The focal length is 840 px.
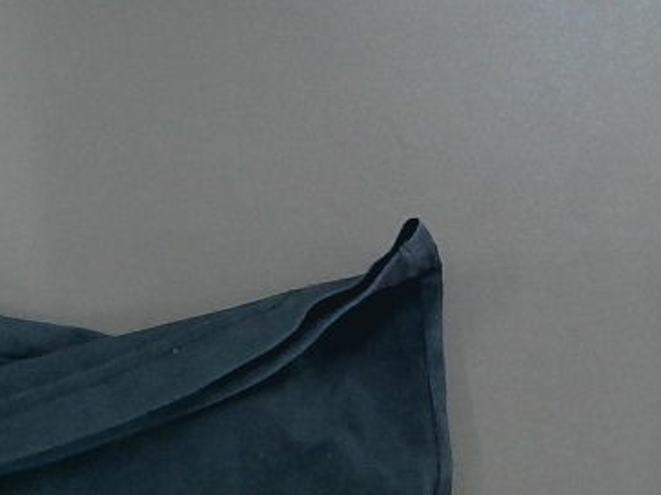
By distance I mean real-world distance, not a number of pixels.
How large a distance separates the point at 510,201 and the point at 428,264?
37mm

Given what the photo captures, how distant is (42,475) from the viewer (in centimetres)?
30.4

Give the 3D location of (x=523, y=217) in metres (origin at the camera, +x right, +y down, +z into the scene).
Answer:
(0.069, -0.011, 0.296)

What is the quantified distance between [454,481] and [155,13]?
0.209m

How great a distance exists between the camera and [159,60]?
0.333m

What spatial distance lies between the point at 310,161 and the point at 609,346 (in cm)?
12.6

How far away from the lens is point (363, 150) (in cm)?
31.2

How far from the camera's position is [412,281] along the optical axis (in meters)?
0.295

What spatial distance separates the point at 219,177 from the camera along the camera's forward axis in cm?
32.0

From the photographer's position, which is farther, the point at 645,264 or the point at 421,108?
the point at 421,108

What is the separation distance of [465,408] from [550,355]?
0.114 ft

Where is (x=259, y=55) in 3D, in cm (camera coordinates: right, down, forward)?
(-2.6, -7.2, 32.6)

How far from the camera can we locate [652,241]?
0.286 metres

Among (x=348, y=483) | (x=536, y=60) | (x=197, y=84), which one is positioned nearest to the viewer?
(x=348, y=483)

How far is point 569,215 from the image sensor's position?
0.294 meters

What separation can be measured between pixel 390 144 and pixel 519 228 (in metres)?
0.056

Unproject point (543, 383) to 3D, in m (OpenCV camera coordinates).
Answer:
(0.073, 0.047, 0.284)

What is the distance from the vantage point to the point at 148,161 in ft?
1.069

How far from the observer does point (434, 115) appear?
0.309 m

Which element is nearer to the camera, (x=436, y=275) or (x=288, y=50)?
(x=436, y=275)

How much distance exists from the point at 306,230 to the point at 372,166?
3.3 centimetres

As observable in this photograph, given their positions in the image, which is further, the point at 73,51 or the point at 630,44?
the point at 73,51

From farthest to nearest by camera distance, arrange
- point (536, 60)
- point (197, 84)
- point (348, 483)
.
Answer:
point (197, 84) → point (536, 60) → point (348, 483)
